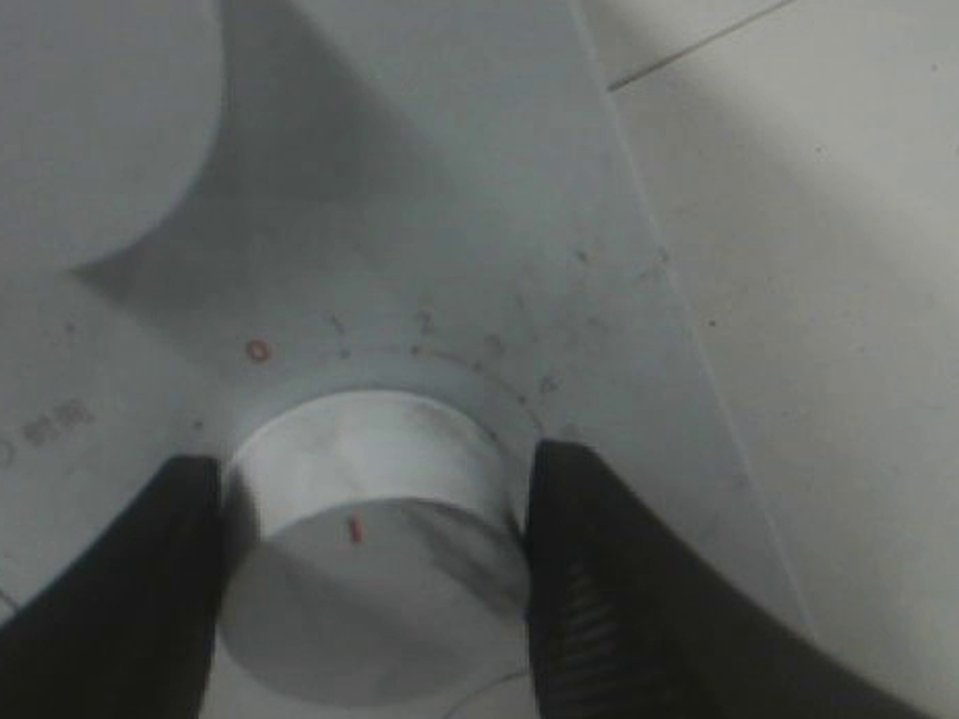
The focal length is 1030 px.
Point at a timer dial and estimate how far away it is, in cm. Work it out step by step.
Location: (362, 604)
Edges: (375, 391), (375, 705)
Span in pixels = 705 - 391 = 314 px
Real span ≈ 3.6 cm
Distance = focal length · real span / span in pixels = 1030 · 3.6 / 314 = 11.8 cm
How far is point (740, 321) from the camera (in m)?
0.282
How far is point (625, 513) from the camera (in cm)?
9.8
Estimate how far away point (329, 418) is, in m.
0.120
